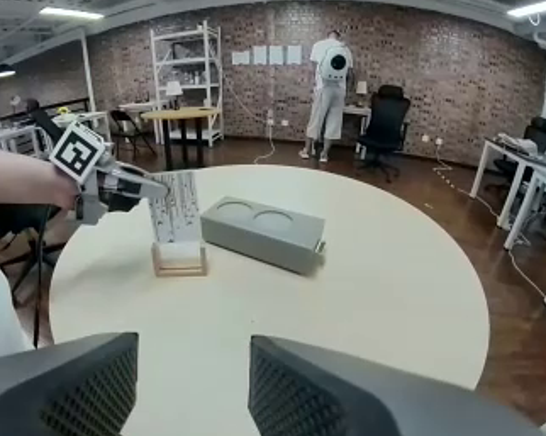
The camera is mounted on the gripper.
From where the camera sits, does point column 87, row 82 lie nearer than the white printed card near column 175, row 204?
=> no
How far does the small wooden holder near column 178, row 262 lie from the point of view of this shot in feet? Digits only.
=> 1.5
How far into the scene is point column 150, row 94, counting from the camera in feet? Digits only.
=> 13.5
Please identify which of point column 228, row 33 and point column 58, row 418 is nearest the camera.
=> point column 58, row 418
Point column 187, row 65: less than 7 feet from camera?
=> no
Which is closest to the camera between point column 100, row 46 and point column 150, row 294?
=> point column 150, row 294
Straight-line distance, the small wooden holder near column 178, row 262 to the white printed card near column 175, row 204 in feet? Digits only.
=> 0.4
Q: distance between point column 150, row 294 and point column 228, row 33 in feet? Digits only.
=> 14.6
